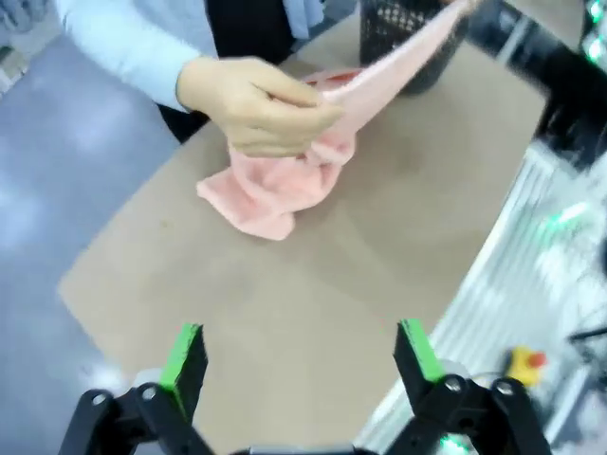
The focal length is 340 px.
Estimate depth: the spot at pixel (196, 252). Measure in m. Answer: Roughly 0.597 m from the viewpoint.
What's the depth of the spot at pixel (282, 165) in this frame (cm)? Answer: That's 65.6 cm.
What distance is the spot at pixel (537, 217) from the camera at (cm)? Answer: The camera is 79.0 cm from the spot at pixel (537, 217).
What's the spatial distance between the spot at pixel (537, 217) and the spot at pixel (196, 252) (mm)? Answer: Estimated: 859 mm.
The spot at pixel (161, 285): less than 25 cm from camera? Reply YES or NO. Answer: NO.
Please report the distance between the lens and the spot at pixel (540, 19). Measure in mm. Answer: Somewhere near 1179 mm.
